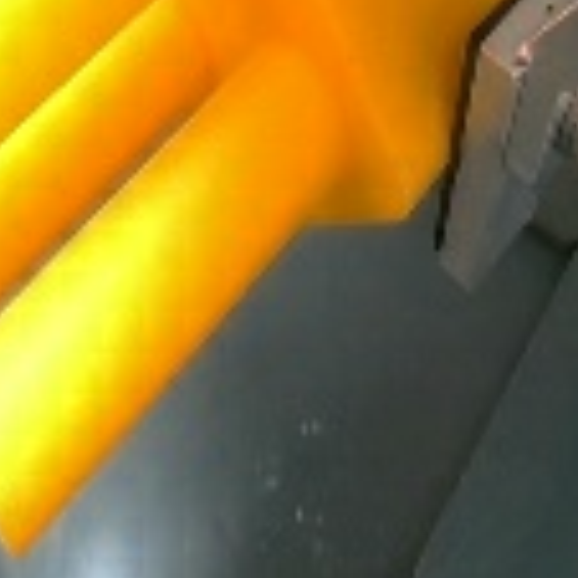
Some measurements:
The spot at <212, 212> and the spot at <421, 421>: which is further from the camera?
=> The spot at <421, 421>.
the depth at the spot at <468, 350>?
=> Approximately 12.2 inches.
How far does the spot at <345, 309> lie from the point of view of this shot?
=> Approximately 12.3 inches.
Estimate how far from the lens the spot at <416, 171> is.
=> Approximately 4.8 inches.
